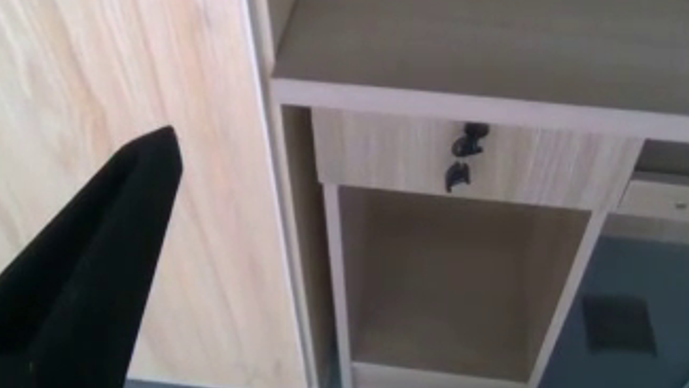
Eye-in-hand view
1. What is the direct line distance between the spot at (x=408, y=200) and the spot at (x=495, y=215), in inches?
5.7 inches
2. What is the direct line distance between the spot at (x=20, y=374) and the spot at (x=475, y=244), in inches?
41.9 inches
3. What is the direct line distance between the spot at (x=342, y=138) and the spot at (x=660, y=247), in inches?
32.6 inches
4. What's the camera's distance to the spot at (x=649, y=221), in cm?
119.2 centimeters
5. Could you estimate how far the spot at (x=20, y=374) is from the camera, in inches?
3.2 inches
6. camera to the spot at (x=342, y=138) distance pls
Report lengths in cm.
62.4 centimeters
